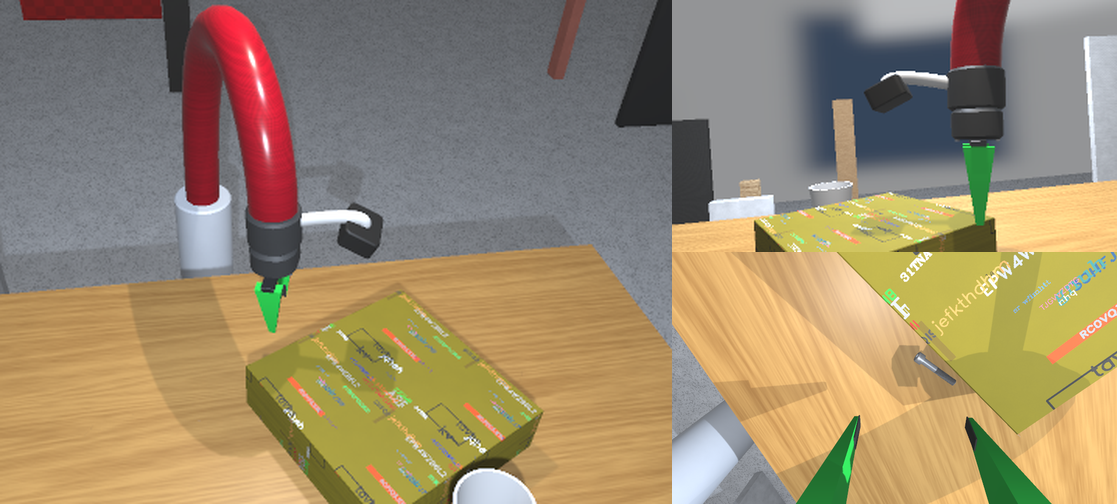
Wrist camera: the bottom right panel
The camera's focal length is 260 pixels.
Measured from the fingertips, the bolt is 8 cm away.
